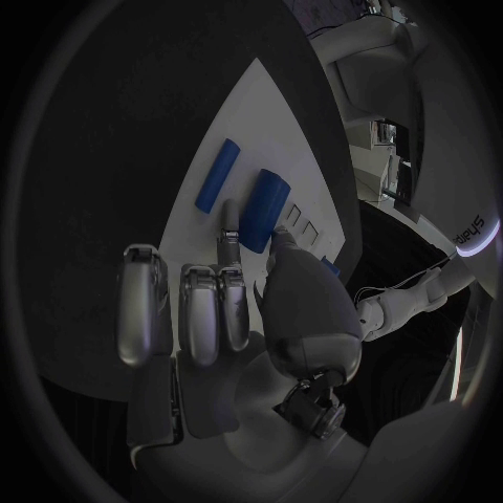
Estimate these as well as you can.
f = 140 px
the slim blue peg to the thick blue cylinder straight line	4.6 cm
the thick blue cylinder width estimate	3.2 cm
